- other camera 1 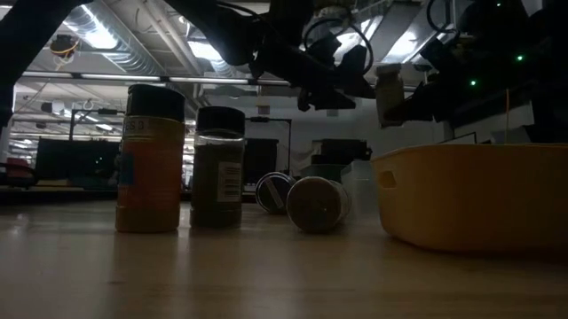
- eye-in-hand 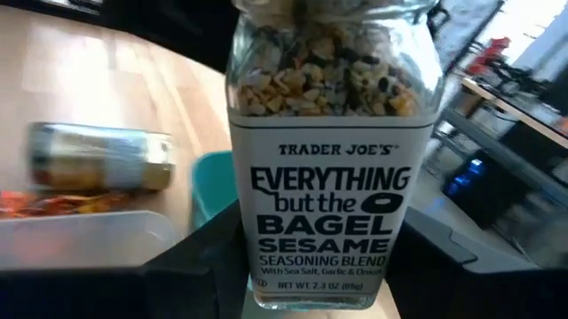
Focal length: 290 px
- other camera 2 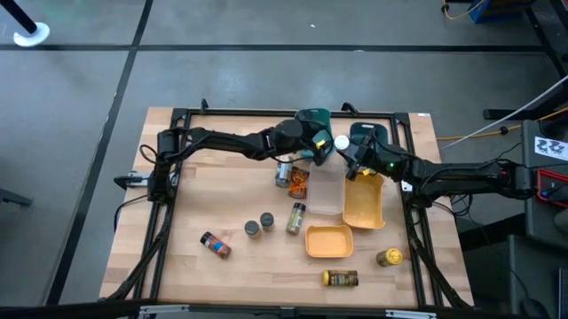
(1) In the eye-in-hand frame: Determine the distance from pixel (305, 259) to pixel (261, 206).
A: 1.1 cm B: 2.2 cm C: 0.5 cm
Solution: B: 2.2 cm
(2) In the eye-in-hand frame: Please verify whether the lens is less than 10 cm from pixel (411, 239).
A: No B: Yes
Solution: B: Yes
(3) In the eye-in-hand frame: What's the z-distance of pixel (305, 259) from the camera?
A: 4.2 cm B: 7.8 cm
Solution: B: 7.8 cm
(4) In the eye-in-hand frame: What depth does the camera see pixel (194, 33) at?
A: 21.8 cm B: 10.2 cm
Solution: B: 10.2 cm
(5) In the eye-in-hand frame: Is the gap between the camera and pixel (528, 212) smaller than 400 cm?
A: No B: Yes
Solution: B: Yes
